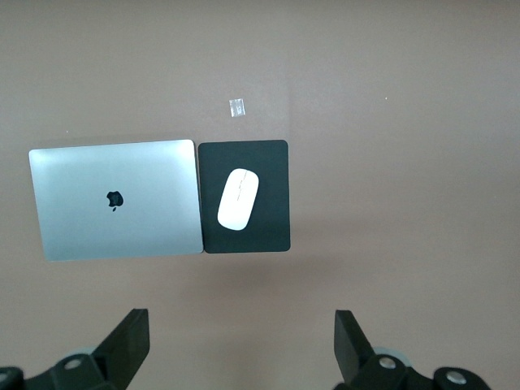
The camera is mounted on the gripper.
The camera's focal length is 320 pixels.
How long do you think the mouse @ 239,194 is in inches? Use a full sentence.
Taking its longest dimension, the mouse @ 239,194 measures about 4.4 inches.
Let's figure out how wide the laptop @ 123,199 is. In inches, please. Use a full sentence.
In reality, the laptop @ 123,199 is 8.3 inches wide.
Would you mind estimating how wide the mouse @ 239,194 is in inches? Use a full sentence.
The mouse @ 239,194 is approximately 2.4 inches in width.
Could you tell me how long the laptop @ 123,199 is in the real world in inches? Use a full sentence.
The longest visible dimension of the laptop @ 123,199 is 12.0 inches.
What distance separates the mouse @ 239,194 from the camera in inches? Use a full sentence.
The mouse @ 239,194 appears at a camera distance of 22.1 inches.
